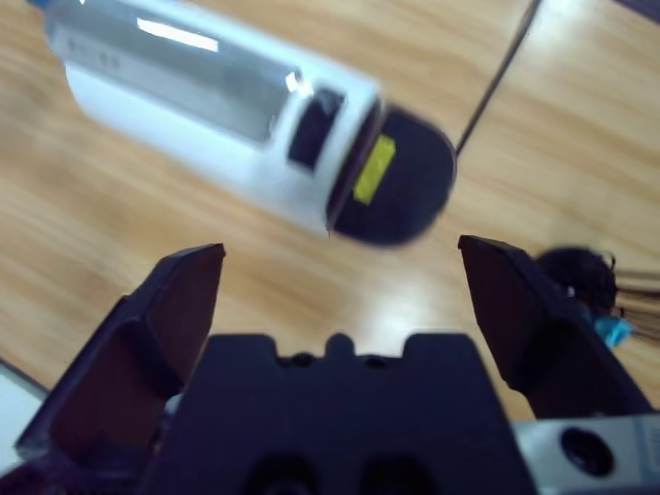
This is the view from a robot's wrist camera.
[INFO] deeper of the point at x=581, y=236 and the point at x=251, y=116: point at x=581, y=236
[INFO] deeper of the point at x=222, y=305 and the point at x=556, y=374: point at x=222, y=305
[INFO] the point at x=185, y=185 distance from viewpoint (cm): 40.5
